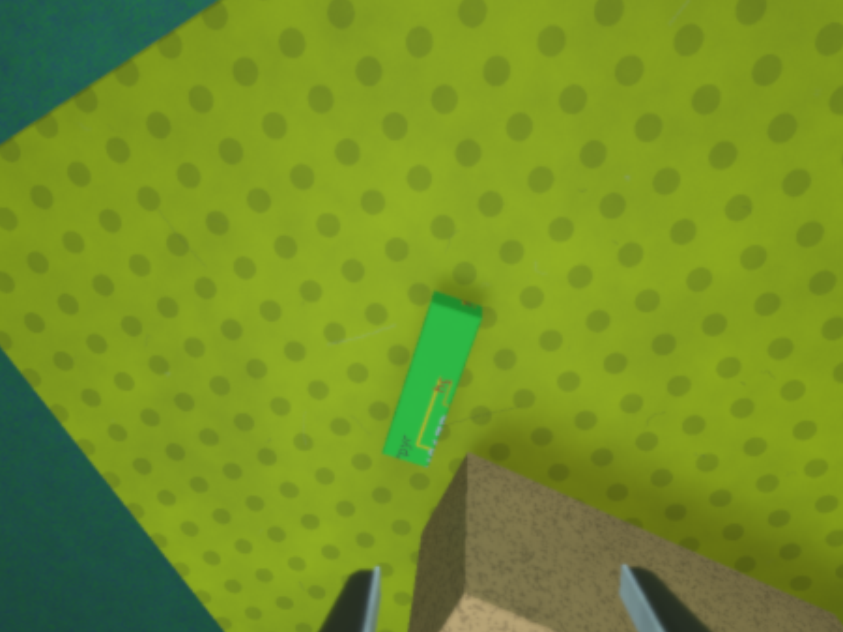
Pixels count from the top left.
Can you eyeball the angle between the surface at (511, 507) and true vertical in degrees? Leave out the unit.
0

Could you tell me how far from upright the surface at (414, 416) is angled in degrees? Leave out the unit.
90

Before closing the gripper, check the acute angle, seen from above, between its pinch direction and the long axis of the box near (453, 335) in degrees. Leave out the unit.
72

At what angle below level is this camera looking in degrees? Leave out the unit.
71

